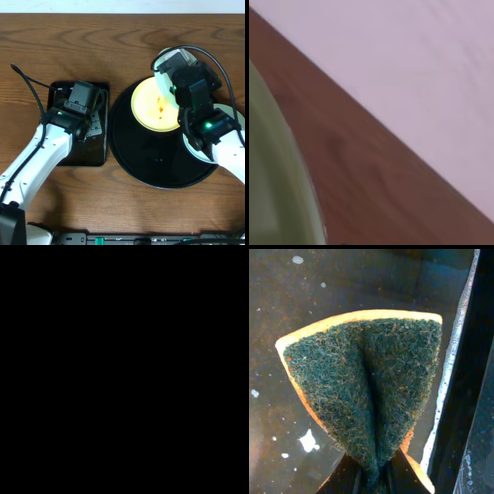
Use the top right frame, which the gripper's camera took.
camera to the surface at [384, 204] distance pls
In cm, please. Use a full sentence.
The camera is separated from the surface at [384, 204] by 52.7 centimetres.

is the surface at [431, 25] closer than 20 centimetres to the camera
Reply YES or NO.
NO

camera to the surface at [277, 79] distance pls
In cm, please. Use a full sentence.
Along the camera's viewing axis, the surface at [277, 79] is 44.9 centimetres out.

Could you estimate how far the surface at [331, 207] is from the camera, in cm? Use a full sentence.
The surface at [331, 207] sits 45.1 centimetres from the camera.

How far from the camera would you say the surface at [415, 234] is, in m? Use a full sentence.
The z-distance from the camera to the surface at [415, 234] is 0.558 metres.

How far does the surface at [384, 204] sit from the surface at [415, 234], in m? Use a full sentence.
The estimated distance from the surface at [384, 204] to the surface at [415, 234] is 0.063 metres.

